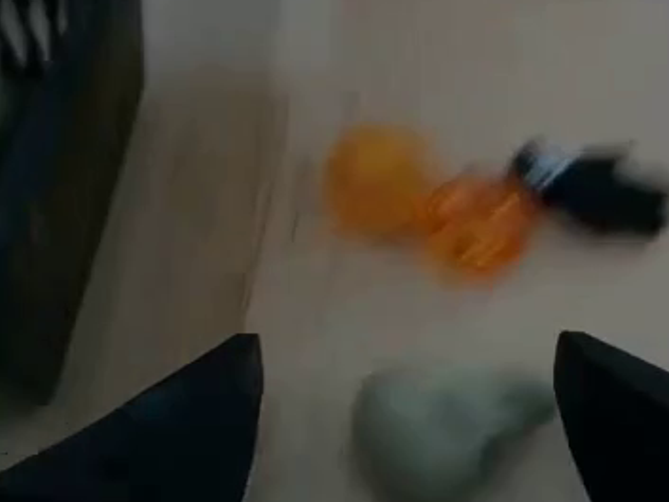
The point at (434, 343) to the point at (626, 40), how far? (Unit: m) 0.112 metres
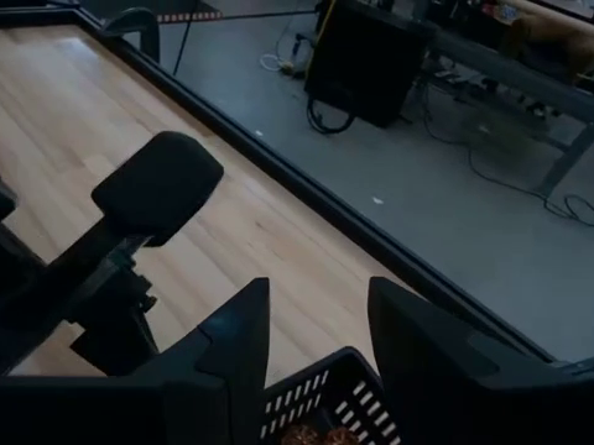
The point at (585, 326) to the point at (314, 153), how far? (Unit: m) 1.389 metres
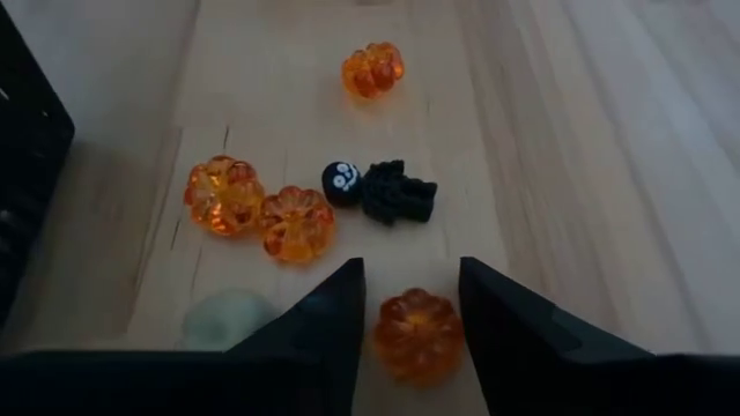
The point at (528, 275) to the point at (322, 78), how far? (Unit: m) 0.102 metres
